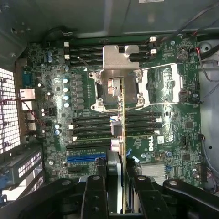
depth to the motherboard near (174,132) (inches): 12.7
larger camera distance the CPU socket near (131,94) or the spot at (16,162): CPU socket near (131,94)
range to the spot at (154,74) (inches): 12.4
the spot at (135,88) camera range (inches): 12.3
measured distance the motherboard near (174,132) to the CPU socket near (131,94) (inches): 4.1
Euclidean the spot at (150,120)–the spot at (177,115) (inches): 2.0
